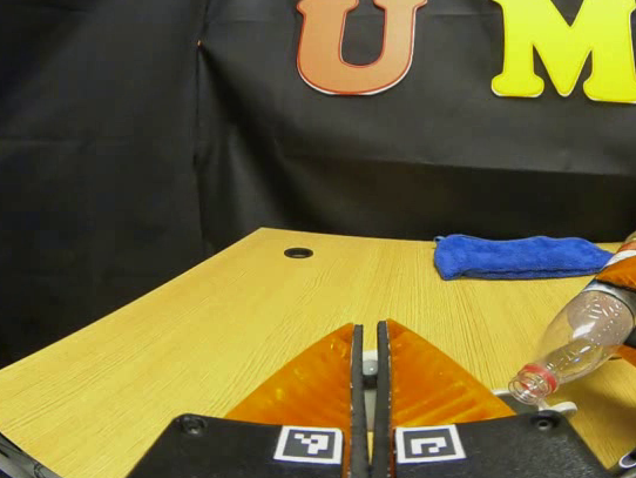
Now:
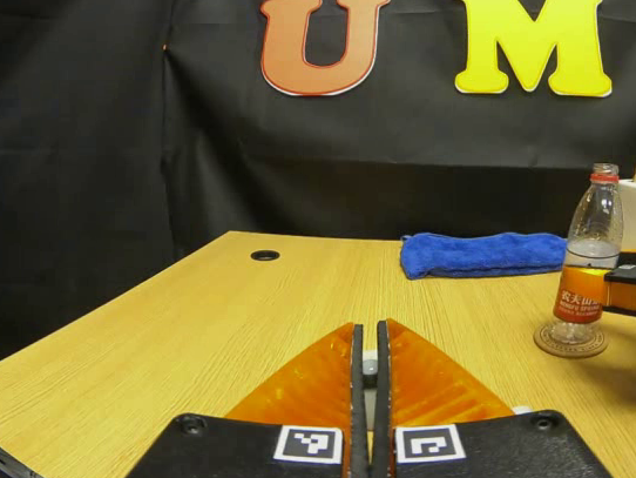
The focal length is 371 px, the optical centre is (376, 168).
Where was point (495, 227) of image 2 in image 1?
[528, 230]
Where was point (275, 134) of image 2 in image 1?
[310, 132]
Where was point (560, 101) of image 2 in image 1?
[594, 107]
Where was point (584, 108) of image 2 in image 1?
[618, 114]
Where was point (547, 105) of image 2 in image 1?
[581, 110]
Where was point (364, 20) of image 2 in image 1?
[401, 21]
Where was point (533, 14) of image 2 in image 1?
[568, 19]
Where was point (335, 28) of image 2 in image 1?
[371, 28]
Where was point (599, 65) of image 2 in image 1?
[632, 71]
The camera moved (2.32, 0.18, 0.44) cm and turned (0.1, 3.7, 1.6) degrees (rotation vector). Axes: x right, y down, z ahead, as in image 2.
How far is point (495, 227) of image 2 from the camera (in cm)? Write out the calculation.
Same point in image 1: (528, 230)
Lens distortion: too large to triangulate
Depth ≈ 72.0 cm
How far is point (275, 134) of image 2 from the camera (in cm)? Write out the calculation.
Same point in image 1: (310, 132)
Lens distortion: small
With the camera's turn undone = (310, 132) rotated by (-0.1, -3.7, -1.6) degrees = (284, 134)
Disparity in x = 284 − 275 = 9 px, too small to triangulate
Depth ≈ 78.7 cm
